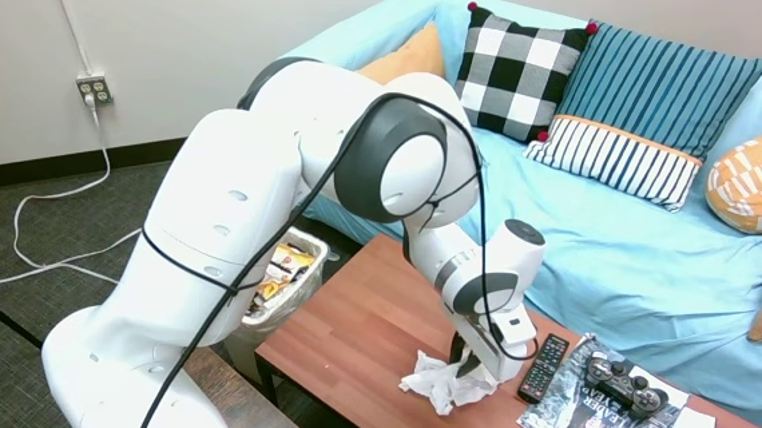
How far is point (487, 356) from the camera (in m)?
0.89
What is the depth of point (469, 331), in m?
0.93
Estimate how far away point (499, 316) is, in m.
0.84
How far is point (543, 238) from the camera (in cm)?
77.7
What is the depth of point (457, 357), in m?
1.00
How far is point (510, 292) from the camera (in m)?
0.77
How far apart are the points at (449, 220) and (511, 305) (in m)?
0.31
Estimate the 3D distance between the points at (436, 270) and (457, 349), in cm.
25.9
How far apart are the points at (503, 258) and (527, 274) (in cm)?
6.5
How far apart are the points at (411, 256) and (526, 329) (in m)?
0.22
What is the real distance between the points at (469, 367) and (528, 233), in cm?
29.8
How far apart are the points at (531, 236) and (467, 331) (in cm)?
23.6
